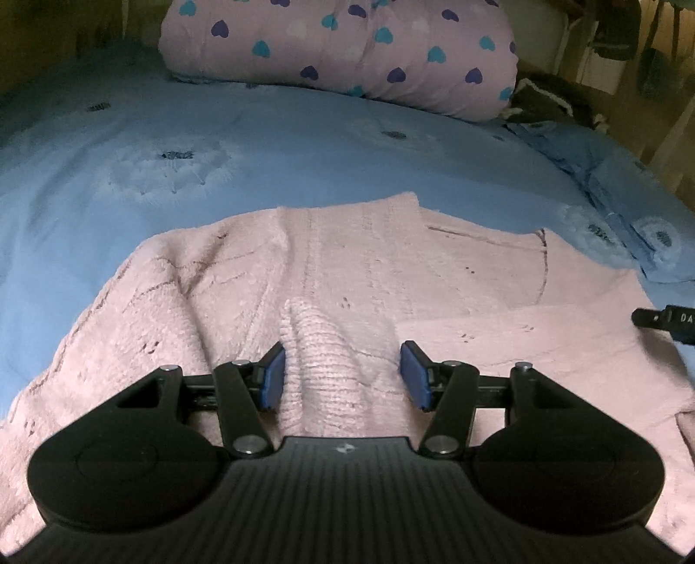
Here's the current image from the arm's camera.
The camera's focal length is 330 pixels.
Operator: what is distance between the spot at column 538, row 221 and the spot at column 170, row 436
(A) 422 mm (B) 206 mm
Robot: A
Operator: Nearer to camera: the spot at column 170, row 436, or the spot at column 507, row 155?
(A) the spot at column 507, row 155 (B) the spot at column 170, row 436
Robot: B
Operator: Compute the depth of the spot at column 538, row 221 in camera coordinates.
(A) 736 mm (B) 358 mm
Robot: B
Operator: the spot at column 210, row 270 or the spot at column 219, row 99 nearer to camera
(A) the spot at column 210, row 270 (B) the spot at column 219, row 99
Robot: A
